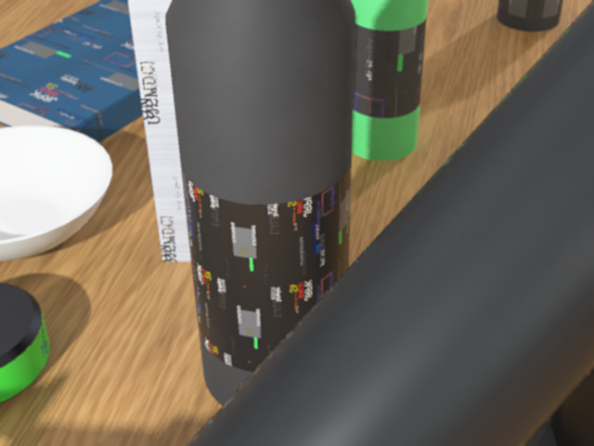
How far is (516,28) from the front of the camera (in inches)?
36.67

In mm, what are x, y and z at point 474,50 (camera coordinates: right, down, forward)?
(176, -170, 897)

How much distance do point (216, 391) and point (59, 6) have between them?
1.999 ft

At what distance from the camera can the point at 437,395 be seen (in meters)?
0.215

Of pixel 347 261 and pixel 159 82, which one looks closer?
pixel 347 261

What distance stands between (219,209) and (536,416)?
0.241m

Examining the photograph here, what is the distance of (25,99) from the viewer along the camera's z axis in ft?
2.543

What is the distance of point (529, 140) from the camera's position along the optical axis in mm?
229

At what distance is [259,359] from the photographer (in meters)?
0.495

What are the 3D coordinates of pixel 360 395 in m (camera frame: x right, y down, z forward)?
(0.015, 0.041, 0.217)

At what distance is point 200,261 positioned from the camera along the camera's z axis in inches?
18.71

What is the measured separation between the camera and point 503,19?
93.9 centimetres

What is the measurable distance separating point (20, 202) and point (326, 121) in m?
0.359

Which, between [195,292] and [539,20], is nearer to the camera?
[195,292]

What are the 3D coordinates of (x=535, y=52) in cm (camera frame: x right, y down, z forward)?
(23.5, -16.7, 89.2)

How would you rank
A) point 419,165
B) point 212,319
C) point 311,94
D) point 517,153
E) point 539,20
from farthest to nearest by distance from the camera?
point 539,20 > point 419,165 > point 212,319 > point 311,94 > point 517,153

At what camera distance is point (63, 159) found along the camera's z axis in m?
0.705

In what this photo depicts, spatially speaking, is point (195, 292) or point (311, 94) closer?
point (311, 94)

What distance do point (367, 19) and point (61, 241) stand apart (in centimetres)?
27.4

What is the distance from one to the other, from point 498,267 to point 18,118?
25.12 inches

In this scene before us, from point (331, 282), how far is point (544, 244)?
0.267 m

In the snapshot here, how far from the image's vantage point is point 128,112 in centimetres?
78.7

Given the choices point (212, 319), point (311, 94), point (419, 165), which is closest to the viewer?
point (311, 94)
